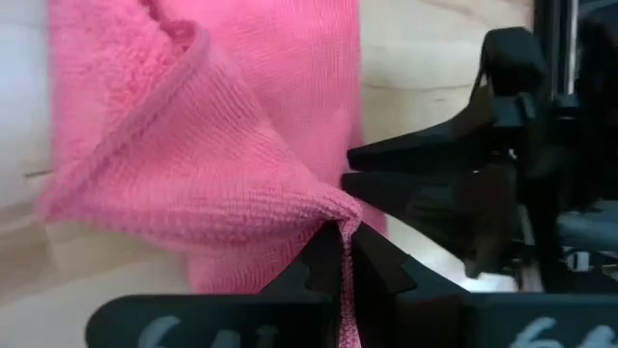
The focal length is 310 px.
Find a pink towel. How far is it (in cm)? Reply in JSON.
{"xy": [207, 105], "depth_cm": 10.9}
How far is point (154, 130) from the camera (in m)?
0.10
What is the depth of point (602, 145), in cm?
12.5
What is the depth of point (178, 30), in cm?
11.4
